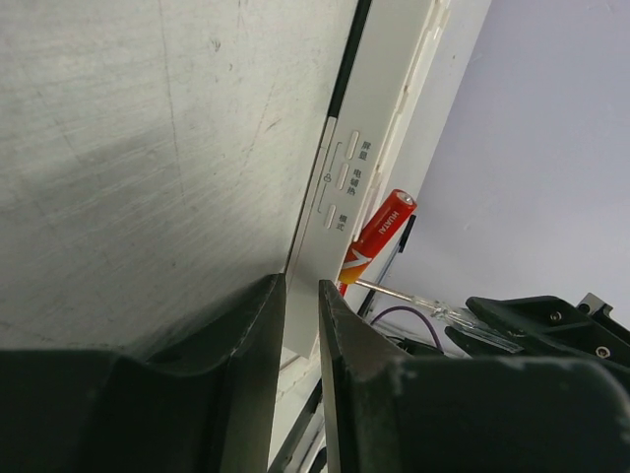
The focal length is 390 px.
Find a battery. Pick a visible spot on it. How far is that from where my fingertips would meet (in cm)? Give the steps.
Where the fingertips would meet: at (299, 285), depth ≈ 14.9 cm
Battery: at (399, 206), depth ≈ 14.1 cm
Forward = object depth - fingertip depth = 14.1 - 14.9 = -0.8 cm
Right of the fingertips ≈ 3.6 cm
Down from the fingertips ≈ -3.0 cm
Total distance = √(forward² + right² + down²) = √((-0.8)² + 3.6² + (-3.0)²) = 4.8 cm
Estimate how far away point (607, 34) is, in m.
0.479
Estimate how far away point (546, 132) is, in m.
0.564
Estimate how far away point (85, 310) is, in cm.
6.6
